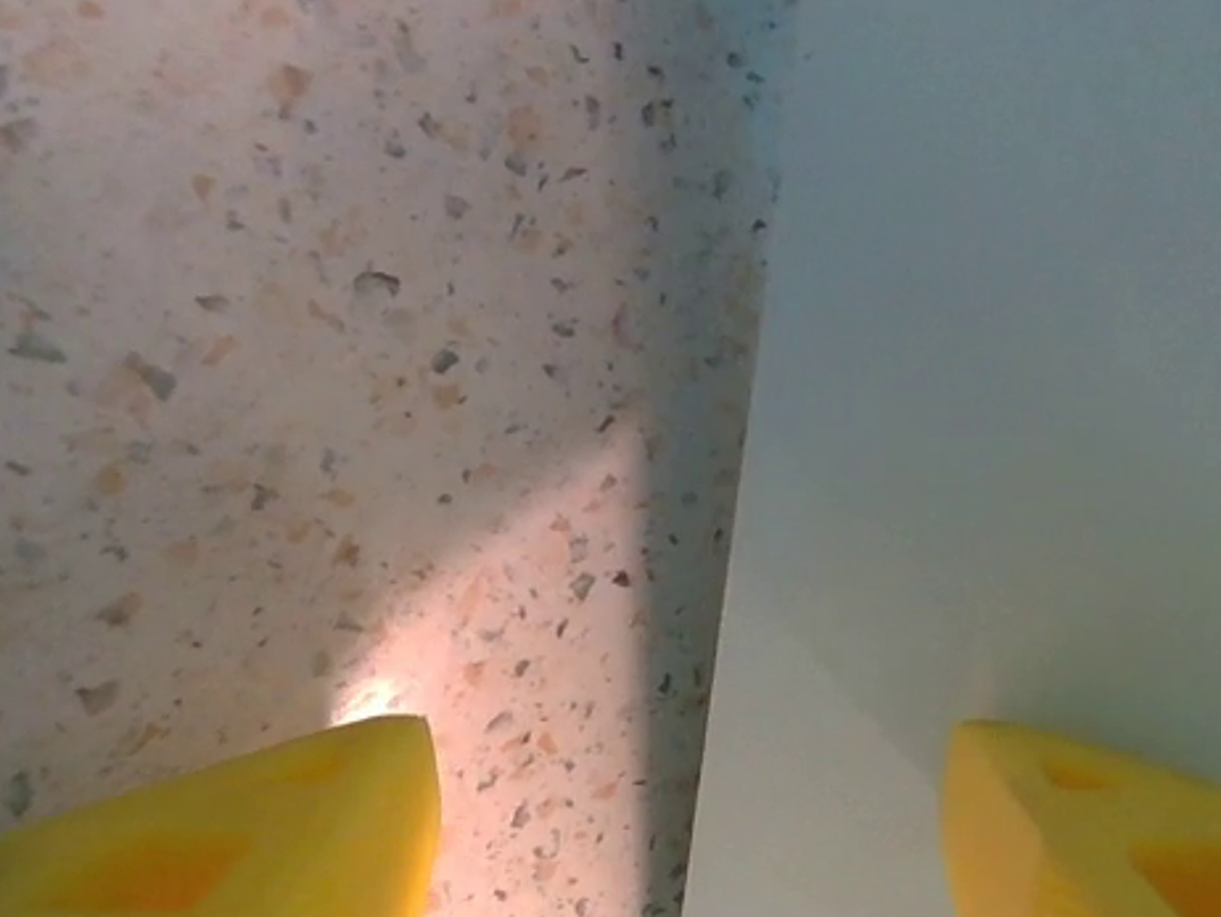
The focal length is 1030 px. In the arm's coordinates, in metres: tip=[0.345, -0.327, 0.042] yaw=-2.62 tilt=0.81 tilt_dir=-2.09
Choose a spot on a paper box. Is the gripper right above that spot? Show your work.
Paper box: pixel (1150, 289)
Going straight down, the gripper lands at: (521, 684)
Gap right in the picture ≈ 0.019 m
Gap up in the picture ≈ 0.043 m
Picture right, in the arm's axes = (cos(yaw), sin(yaw)) = (cos(-2.62), sin(-2.62)) = (-0.867, -0.498)
Picture up, in the arm's axes = (-sin(yaw), cos(yaw)) = (0.498, -0.867)
Move = gap right * picture right + gap up * picture up = 0.019 * (-0.867, -0.498) + 0.043 * (0.498, -0.867) = (0.005, -0.047) m
Target = tip + move = (0.345, -0.327) + (0.005, -0.047) = (0.350, -0.374) m
Distance to move = sqrt(0.005^2 + (-0.047)^2) = 0.047 m
Lined up (within 0.02 m)? 0.047 >= 0.02, so no
